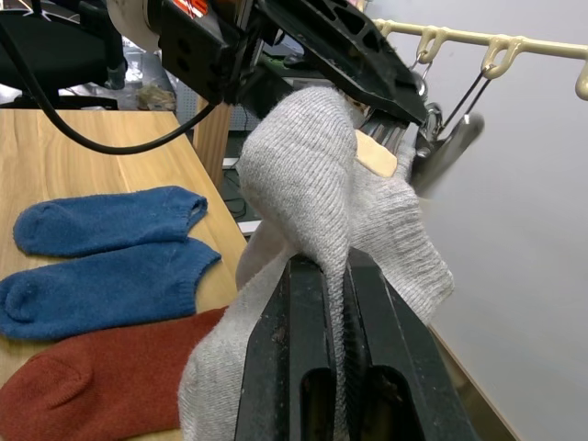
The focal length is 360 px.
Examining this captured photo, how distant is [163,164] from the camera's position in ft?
1.55

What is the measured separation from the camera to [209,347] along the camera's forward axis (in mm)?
110

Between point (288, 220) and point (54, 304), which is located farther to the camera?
point (54, 304)

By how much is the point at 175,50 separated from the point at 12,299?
0.24 m

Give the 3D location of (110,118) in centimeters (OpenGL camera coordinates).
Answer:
(-27.2, 14.6, -52.6)

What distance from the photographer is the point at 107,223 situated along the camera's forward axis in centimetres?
36.0

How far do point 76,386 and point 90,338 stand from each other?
41 mm

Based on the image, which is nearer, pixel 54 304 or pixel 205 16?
pixel 205 16

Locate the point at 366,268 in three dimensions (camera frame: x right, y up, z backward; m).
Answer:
(0.015, -0.011, -0.077)

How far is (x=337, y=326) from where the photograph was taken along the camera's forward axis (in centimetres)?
7.6

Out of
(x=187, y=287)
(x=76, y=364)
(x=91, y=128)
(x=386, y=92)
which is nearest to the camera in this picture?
(x=386, y=92)

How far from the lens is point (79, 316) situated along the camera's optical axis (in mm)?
272

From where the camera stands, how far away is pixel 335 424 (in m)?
0.07

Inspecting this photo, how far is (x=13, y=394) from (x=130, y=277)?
114 millimetres

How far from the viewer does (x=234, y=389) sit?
9.5cm

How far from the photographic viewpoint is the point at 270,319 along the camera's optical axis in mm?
70

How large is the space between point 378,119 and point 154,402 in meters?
0.23

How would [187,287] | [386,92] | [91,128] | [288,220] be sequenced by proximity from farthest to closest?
[91,128] > [187,287] > [386,92] > [288,220]

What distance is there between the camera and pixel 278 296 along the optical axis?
0.07 m

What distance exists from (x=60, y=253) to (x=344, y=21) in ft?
1.03

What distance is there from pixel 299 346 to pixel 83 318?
0.890ft

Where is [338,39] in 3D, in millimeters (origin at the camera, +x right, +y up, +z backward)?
(16, 64, -129)

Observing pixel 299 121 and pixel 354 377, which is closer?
pixel 354 377
